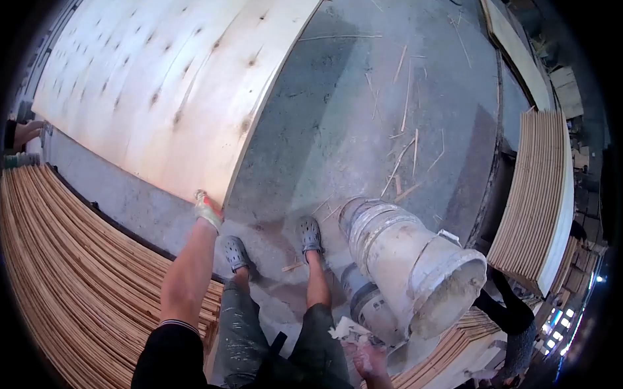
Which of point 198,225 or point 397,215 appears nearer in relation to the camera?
point 198,225

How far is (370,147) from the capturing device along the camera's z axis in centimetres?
108.6

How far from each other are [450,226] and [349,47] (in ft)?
4.659

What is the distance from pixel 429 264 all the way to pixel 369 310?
527 millimetres

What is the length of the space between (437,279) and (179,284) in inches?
21.50

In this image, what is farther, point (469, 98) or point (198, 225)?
point (469, 98)

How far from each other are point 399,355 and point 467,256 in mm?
698

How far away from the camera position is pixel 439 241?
1.572 ft

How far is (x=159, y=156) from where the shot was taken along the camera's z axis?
54.3cm

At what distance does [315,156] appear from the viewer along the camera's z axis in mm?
1055

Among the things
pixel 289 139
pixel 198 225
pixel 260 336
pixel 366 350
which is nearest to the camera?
pixel 366 350

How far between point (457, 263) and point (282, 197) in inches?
34.32

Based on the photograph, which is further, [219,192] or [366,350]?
[219,192]

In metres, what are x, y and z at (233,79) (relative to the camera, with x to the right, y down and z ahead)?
(-0.254, -0.378, 0.553)

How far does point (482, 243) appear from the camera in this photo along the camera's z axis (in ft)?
4.053

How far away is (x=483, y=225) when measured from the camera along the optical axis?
4.080ft

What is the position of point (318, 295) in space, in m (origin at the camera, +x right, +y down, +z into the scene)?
(0.032, 0.443, 0.813)

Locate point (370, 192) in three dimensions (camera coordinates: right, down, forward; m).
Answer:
(0.335, -0.014, 1.127)

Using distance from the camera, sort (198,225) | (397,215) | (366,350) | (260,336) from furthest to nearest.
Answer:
1. (397,215)
2. (260,336)
3. (198,225)
4. (366,350)

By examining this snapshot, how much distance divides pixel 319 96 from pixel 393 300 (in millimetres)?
982

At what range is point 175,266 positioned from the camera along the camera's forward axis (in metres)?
0.341

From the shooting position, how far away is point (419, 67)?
1.021 metres

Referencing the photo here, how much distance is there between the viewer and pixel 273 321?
117.7 centimetres
